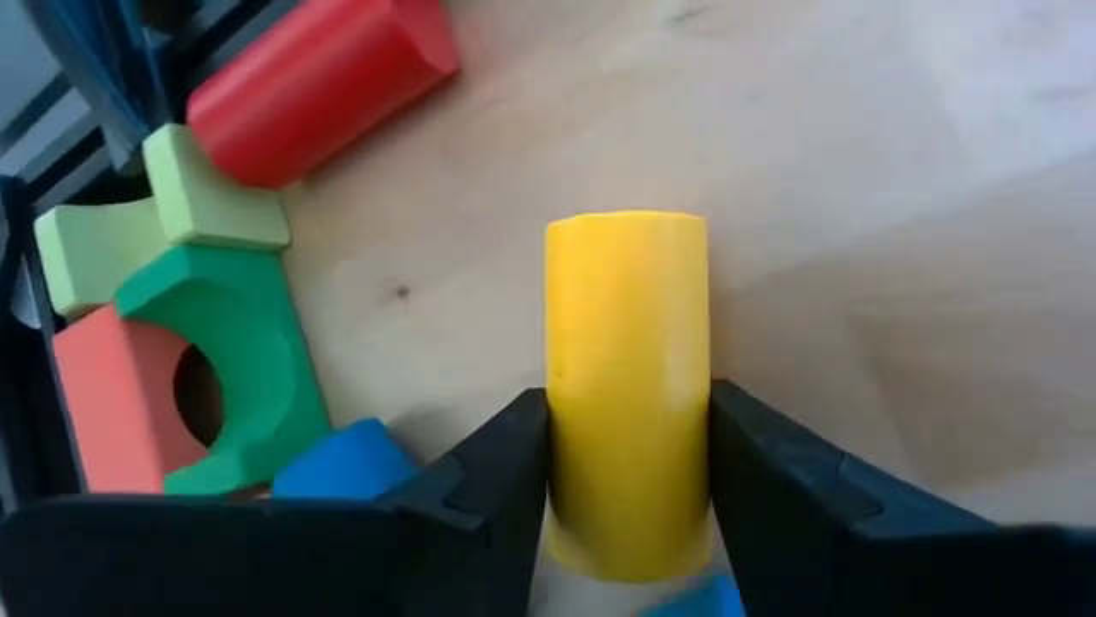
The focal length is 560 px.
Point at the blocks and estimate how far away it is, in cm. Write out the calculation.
Position in the image: (625, 386)
Endpoints: (626, 211), (628, 581)
Size in pixels = sqrt((628 - 626)^2 + (581 - 211)^2) = 370 px
Real size ≈ 6.2 cm
Distance from the camera = focal length * real size / size in pixels = 560 * 6.2 / 370 = 9.4 cm
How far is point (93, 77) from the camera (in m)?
0.142
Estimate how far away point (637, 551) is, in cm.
9.1
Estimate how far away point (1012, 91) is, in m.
0.099
